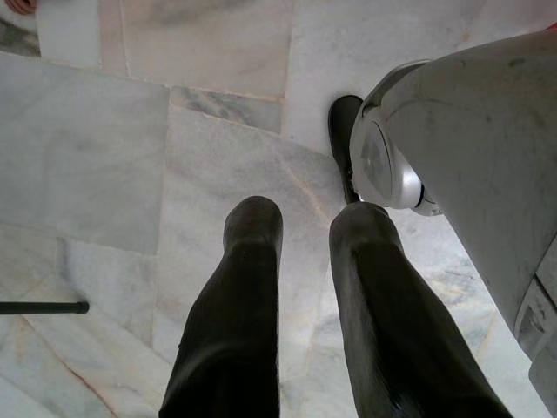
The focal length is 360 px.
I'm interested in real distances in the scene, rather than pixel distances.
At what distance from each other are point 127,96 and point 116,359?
565 millimetres

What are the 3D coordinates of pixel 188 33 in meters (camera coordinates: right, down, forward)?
(-0.155, -0.285, 0.574)

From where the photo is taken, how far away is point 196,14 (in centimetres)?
56.4

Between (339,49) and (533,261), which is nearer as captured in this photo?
(533,261)

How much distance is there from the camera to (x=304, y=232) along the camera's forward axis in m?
0.651

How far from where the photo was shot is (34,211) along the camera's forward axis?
695mm

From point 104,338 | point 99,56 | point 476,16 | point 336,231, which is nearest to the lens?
point 336,231

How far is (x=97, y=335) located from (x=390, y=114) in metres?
0.801

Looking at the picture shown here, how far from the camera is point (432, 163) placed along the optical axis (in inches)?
6.57

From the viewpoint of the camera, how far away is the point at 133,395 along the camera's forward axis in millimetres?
805

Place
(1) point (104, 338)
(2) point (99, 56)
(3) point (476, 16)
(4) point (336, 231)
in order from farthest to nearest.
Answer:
(1) point (104, 338), (2) point (99, 56), (3) point (476, 16), (4) point (336, 231)

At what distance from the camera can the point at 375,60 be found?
0.554 m

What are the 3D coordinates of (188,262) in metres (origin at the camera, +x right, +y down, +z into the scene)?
(-0.186, 0.107, 0.693)

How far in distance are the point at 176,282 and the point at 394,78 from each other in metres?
0.608

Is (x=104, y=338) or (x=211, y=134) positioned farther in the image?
(x=104, y=338)

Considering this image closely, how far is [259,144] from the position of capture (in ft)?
2.020

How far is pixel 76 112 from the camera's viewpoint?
63.2 cm

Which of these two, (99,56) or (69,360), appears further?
(69,360)

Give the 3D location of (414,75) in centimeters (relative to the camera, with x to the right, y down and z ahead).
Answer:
(6.9, -7.0, 18.5)

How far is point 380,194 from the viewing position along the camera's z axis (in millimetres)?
264

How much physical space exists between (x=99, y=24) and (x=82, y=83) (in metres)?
0.103

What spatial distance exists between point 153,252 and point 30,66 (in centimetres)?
39.6

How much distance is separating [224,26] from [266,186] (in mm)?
271
